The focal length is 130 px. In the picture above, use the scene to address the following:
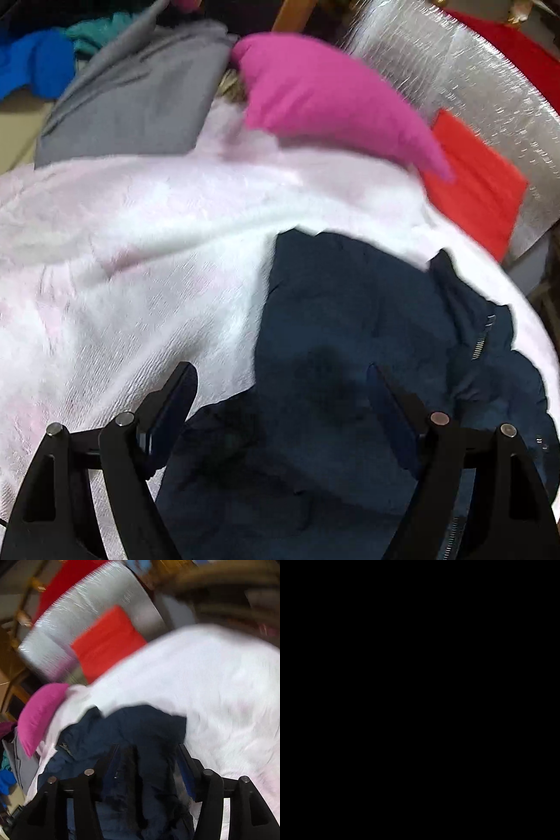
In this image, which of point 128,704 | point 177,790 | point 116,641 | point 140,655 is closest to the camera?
point 177,790

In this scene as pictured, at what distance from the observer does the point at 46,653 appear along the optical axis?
746 mm

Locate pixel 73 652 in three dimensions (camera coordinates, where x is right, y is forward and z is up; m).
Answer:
(-0.472, 0.810, 0.340)

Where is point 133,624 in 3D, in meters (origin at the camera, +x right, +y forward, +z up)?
(-0.047, 0.763, 0.490)

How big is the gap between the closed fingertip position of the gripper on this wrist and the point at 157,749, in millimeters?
36

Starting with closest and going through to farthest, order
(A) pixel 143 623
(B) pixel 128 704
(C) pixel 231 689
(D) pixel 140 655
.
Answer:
(C) pixel 231 689 → (B) pixel 128 704 → (D) pixel 140 655 → (A) pixel 143 623

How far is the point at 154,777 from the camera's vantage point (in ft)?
0.408

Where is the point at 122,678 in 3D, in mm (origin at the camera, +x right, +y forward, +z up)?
(-60, 443, 74)

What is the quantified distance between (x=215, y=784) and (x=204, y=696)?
0.181 meters

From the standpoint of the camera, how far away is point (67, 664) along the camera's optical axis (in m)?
0.852

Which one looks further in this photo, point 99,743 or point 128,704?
point 128,704

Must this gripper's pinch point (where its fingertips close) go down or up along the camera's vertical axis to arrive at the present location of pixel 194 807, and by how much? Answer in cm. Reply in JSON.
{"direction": "down", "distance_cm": 7.7}

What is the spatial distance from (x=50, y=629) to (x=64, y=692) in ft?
1.779

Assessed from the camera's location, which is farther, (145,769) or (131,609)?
(131,609)

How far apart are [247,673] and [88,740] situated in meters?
0.354

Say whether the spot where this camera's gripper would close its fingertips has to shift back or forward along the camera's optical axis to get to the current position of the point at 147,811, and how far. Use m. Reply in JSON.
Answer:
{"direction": "back", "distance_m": 0.031}

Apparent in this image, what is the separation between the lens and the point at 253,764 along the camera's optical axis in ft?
0.329

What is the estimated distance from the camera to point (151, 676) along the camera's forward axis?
1.122ft

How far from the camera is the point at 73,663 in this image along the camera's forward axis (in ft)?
2.820

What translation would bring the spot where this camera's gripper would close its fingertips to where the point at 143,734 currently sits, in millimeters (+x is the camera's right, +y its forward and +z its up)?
(-3, 56, 0)

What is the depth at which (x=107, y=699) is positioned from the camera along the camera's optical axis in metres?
0.409

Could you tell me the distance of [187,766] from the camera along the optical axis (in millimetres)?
79

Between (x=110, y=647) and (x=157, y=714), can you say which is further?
(x=110, y=647)

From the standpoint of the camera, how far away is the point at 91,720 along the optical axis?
0.300 meters

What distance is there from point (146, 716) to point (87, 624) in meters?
0.805

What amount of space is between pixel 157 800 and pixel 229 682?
0.716 ft

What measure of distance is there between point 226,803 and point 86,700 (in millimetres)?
563
